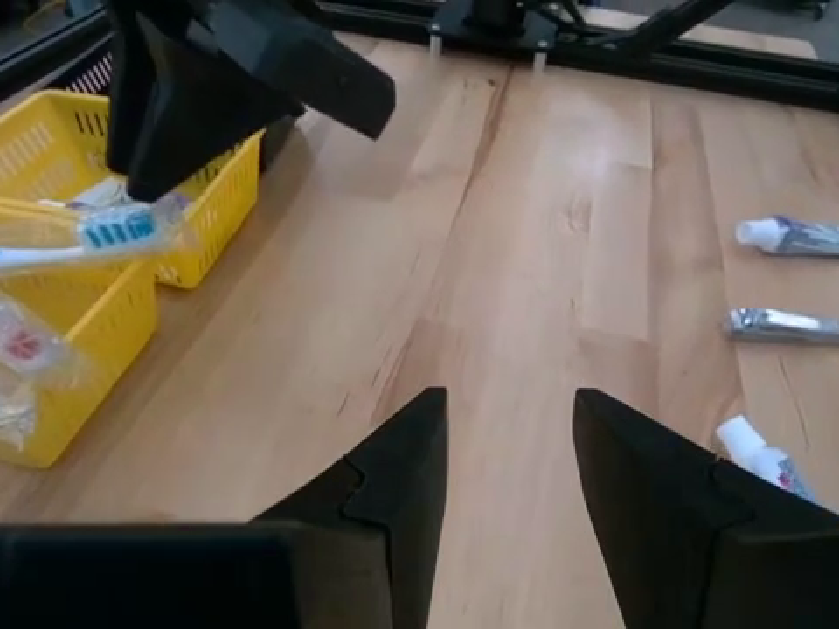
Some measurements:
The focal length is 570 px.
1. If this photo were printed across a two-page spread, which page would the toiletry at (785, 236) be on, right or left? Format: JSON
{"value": "right"}
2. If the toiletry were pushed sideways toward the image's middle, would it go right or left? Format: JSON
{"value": "left"}
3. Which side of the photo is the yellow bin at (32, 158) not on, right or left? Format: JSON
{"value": "right"}
